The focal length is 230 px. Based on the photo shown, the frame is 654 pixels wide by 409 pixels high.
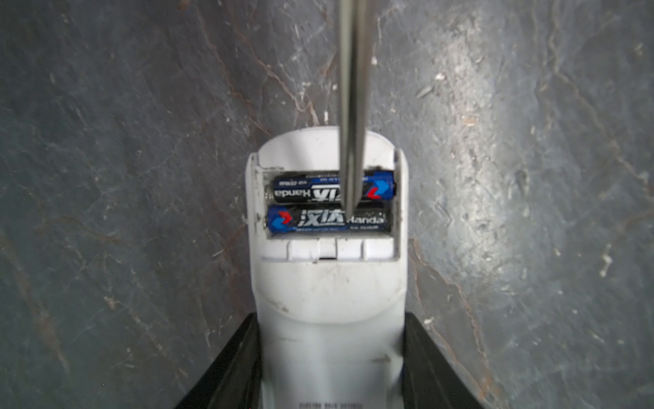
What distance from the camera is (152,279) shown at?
106mm

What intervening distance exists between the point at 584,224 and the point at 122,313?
0.667 feet

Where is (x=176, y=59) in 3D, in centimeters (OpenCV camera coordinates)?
(-6.4, -5.3, 9.4)

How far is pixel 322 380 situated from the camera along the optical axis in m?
0.085

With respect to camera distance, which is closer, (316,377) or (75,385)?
(316,377)

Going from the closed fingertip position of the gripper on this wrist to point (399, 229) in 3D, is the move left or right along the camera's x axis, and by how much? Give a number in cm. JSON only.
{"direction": "right", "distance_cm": 2.4}

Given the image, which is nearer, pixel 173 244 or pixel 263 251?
pixel 263 251

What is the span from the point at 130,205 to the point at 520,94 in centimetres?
16.7

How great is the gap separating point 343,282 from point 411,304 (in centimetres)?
3.8

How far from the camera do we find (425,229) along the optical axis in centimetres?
9.3

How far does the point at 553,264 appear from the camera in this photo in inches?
3.57

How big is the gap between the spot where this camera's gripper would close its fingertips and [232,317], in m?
0.046

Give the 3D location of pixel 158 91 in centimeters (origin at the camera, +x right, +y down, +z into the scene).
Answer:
(-7.3, -4.2, 9.6)

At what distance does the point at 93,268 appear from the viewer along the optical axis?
10.8 centimetres

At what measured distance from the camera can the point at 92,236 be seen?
106 mm

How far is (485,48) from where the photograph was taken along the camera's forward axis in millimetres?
84

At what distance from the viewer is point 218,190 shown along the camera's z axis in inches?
3.89

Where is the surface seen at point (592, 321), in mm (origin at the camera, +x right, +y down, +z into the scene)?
(105, 47, 92)

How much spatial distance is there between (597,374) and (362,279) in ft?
0.355

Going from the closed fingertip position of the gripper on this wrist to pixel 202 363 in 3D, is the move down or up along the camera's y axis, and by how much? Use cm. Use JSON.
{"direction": "down", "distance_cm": 2.3}

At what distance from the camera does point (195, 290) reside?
0.344 ft

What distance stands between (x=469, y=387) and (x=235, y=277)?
112 mm

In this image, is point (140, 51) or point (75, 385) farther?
point (75, 385)

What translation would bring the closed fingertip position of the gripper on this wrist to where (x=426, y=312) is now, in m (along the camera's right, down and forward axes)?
(0.041, -0.005, 0.003)
